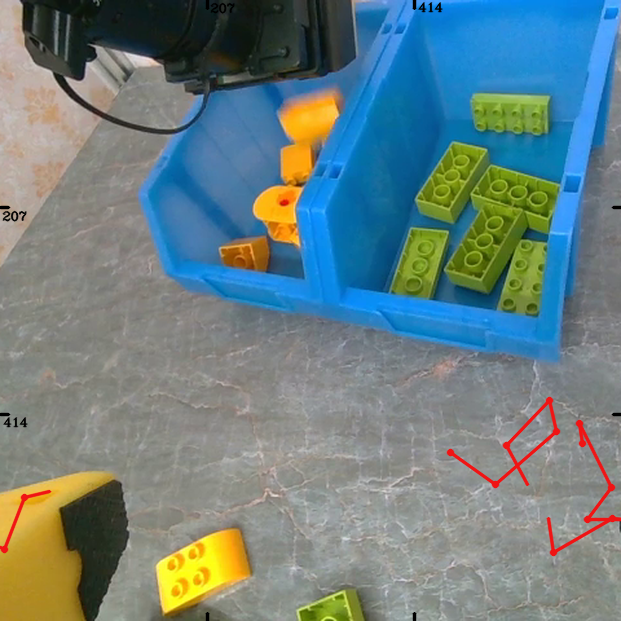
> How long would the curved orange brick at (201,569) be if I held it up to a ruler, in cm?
6.0
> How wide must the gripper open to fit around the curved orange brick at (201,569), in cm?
3.4
